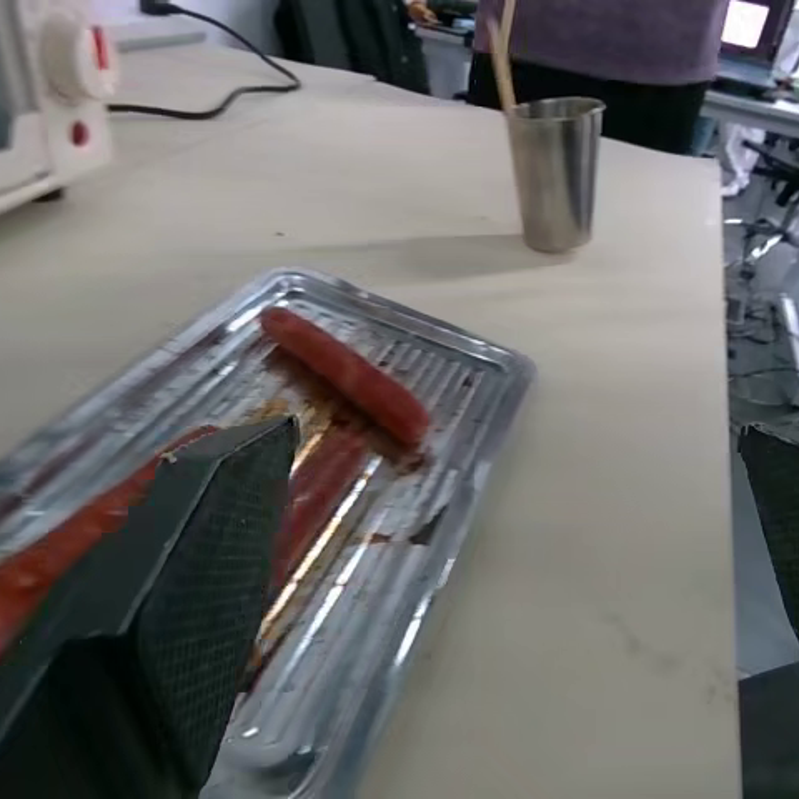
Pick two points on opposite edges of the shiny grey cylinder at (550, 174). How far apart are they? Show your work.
Real span: about 5.3 cm
Edge pixels: (515, 174), (596, 174)
Span in pixels = 596 - 515 = 81 px
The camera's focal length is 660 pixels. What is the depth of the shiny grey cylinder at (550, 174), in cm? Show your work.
Distance = focal length * real span / span in pixels = 660 * 5.3 / 81 = 43.2 cm
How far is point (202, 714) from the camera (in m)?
0.069
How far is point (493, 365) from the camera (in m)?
0.302
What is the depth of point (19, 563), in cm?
17.9
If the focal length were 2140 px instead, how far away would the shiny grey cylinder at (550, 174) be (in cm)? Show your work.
Distance = focal length * real span / span in pixels = 2140 * 5.3 / 81 = 140.0 cm
